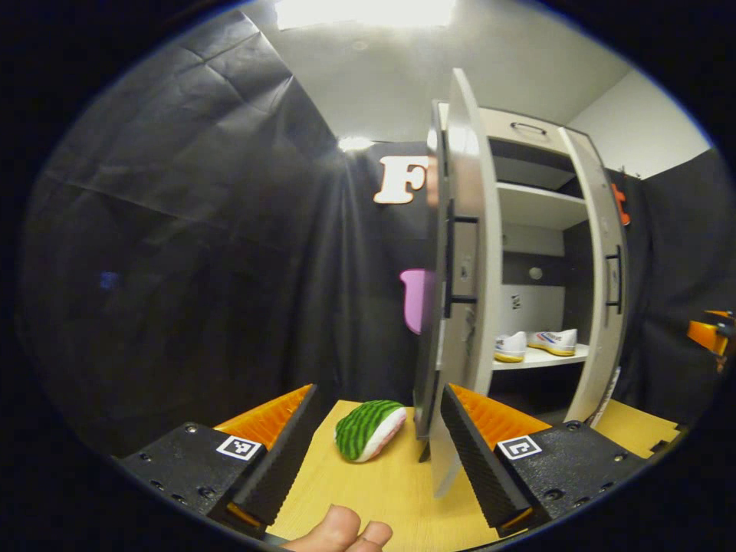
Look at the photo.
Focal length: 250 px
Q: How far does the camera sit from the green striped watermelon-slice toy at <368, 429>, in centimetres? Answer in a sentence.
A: The green striped watermelon-slice toy at <368, 429> lies at roughly 47.3 cm from the camera.
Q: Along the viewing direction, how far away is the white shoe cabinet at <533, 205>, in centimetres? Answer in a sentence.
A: From the lens, the white shoe cabinet at <533, 205> is about 50.3 cm away.
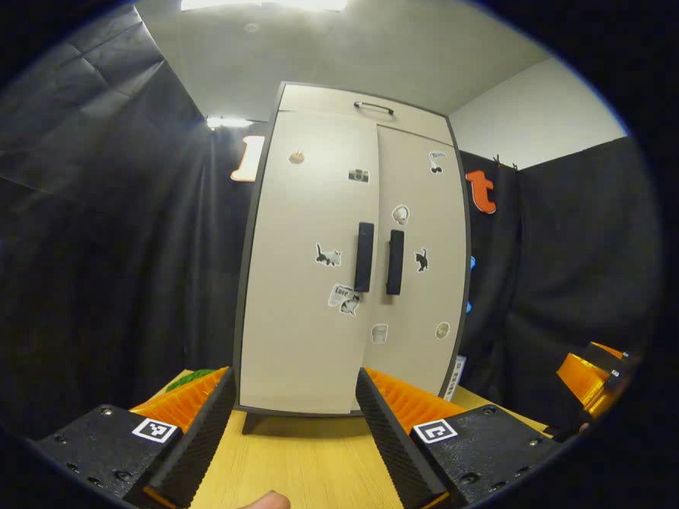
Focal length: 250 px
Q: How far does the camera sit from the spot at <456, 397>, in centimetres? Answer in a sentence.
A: The spot at <456, 397> lies at roughly 61.3 cm from the camera.
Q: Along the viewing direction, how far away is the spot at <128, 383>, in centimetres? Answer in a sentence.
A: From the lens, the spot at <128, 383> is about 43.9 cm away.
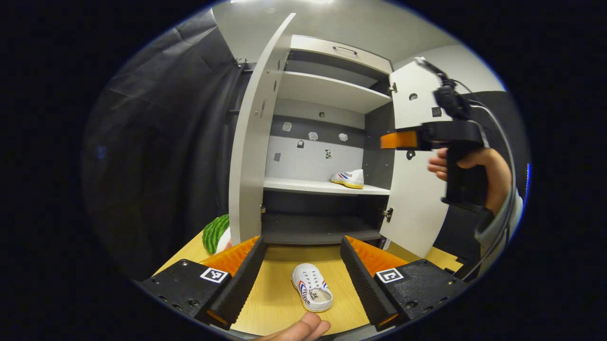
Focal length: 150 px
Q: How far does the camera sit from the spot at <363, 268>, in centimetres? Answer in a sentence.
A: The spot at <363, 268> lies at roughly 8.0 cm from the camera.
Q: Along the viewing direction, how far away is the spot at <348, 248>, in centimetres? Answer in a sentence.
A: From the lens, the spot at <348, 248> is about 12.1 cm away.
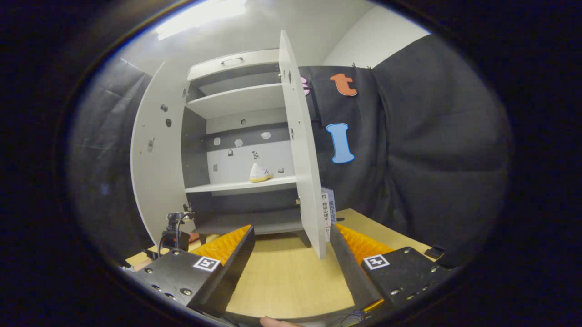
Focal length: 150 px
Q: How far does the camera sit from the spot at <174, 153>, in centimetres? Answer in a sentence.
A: The spot at <174, 153> lies at roughly 42.5 cm from the camera.
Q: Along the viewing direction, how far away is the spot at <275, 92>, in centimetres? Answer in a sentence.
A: From the lens, the spot at <275, 92> is about 59.7 cm away.
